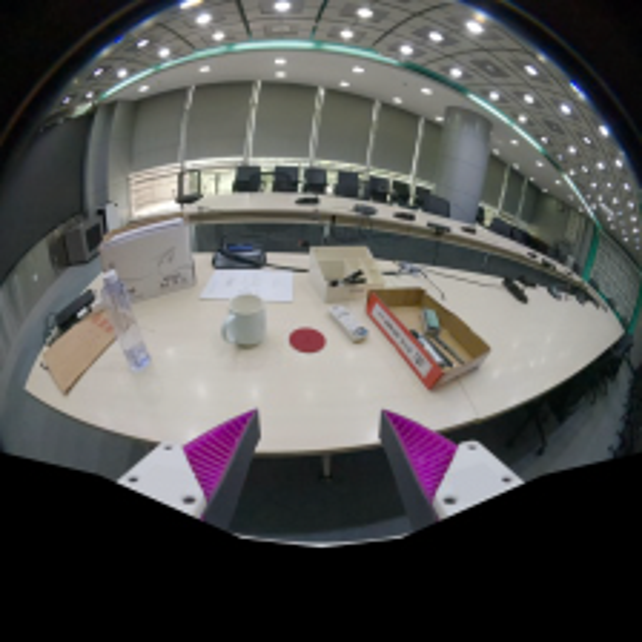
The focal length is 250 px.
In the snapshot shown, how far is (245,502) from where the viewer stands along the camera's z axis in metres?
0.875

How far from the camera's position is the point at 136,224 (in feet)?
2.384

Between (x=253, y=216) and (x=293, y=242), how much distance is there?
66.6 centimetres

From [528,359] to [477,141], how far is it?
14.992 feet

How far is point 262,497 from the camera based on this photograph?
3.005ft

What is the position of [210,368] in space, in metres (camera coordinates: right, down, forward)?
(-0.246, 0.107, 0.505)

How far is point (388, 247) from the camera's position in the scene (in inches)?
105.16

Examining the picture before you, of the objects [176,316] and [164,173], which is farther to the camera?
[164,173]

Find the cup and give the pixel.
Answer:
(247, 322)

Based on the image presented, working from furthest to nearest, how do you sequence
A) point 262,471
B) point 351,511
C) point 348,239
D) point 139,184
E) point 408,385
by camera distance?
point 139,184
point 348,239
point 262,471
point 351,511
point 408,385

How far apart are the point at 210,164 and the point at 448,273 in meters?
5.041

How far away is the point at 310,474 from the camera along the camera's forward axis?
105.3 cm

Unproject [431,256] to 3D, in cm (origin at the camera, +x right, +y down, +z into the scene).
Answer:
(135.3, -78.5, 284.5)

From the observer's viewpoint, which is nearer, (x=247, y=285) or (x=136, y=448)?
(x=247, y=285)

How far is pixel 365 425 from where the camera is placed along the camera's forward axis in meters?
0.441

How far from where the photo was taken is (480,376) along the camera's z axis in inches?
22.55

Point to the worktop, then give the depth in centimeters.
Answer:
[316,388], 50.3 centimeters

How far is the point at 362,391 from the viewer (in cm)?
51.1

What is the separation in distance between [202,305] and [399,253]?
2521 mm
